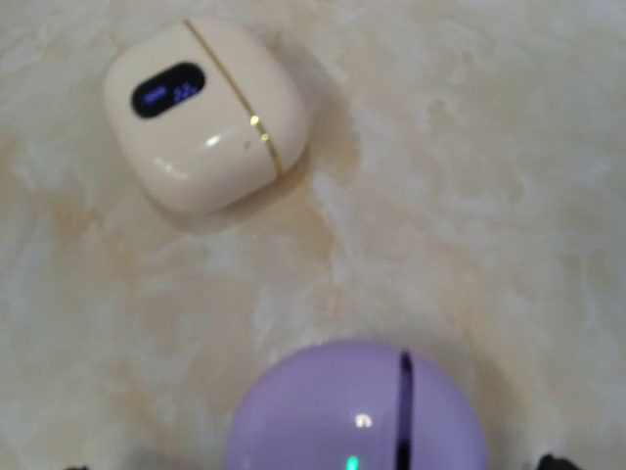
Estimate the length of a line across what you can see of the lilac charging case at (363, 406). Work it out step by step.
True size: about 4.4 cm
Endpoints: (241, 406), (469, 406)
Apparent size = 469 - 241 = 228 px
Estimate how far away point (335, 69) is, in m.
0.142
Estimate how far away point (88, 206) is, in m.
0.128
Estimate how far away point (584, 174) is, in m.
0.125
